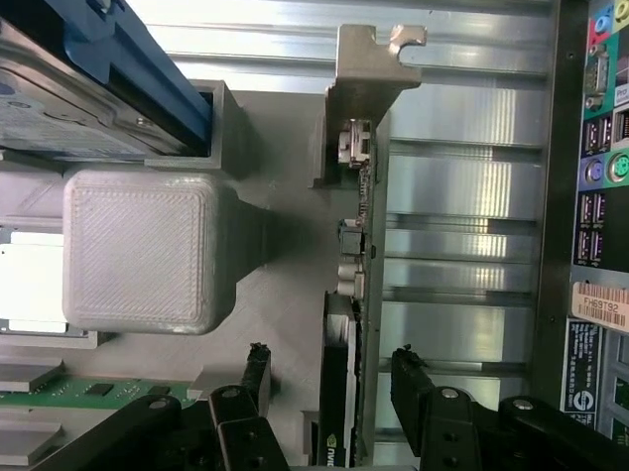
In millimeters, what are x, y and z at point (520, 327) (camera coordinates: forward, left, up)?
(214, -114, -51)

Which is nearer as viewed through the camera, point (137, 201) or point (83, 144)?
point (137, 201)

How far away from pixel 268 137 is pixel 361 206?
8.5 cm

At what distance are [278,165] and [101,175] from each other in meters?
0.14

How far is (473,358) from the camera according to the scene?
214 millimetres

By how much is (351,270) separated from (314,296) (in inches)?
2.97

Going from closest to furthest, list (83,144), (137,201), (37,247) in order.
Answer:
1. (137,201)
2. (83,144)
3. (37,247)

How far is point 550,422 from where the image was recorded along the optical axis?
88 mm

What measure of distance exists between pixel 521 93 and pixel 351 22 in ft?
0.33

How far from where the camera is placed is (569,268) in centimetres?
19.6

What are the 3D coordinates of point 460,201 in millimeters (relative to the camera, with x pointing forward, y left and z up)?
(213, -80, 18)

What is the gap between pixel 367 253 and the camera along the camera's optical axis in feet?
0.43

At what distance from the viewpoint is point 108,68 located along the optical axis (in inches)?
3.52

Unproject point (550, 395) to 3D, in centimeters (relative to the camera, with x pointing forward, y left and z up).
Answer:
(19.9, -12.2, -8.3)

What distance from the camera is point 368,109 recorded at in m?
0.11

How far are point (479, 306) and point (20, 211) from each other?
0.25 metres

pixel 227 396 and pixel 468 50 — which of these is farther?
pixel 468 50

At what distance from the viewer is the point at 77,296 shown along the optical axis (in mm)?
66

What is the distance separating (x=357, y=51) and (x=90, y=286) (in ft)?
0.23

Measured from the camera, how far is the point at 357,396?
0.13m

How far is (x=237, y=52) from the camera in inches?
8.35

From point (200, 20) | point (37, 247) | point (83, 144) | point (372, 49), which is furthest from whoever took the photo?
point (200, 20)

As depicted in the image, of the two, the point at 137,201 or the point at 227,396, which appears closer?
the point at 137,201
